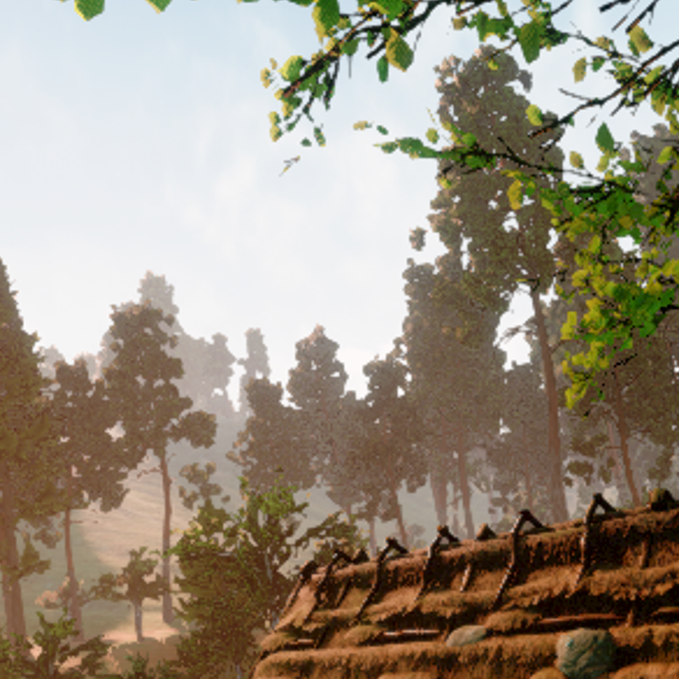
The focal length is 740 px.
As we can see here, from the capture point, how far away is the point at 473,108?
7156 centimetres

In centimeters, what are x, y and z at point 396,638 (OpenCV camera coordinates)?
(116, 592, 1406)

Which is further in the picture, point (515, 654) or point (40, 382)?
point (40, 382)

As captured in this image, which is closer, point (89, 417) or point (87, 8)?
point (87, 8)

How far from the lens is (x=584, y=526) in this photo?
1216cm

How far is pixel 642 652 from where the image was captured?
944 cm

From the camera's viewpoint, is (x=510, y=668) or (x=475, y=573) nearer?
(x=510, y=668)

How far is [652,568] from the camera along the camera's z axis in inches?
414

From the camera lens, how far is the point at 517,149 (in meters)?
69.3

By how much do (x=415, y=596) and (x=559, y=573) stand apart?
3.53 meters

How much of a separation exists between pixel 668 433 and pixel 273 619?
1515 inches

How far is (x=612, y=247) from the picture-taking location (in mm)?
69582

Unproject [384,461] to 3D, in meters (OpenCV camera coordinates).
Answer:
(4.68, 11.79, 69.79)

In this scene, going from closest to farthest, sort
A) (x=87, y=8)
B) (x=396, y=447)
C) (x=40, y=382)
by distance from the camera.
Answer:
1. (x=87, y=8)
2. (x=40, y=382)
3. (x=396, y=447)

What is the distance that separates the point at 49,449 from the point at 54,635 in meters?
25.0

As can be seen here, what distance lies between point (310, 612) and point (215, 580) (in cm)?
4112

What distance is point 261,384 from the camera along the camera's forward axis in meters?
81.5

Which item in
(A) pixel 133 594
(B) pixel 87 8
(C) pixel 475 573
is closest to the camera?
(B) pixel 87 8

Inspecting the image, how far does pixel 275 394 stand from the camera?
80802 millimetres

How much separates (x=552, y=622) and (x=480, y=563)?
283 centimetres

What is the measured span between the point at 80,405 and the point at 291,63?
73975mm

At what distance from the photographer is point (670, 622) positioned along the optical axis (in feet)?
31.5

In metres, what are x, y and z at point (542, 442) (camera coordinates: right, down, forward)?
(21.93, 11.16, 76.02)
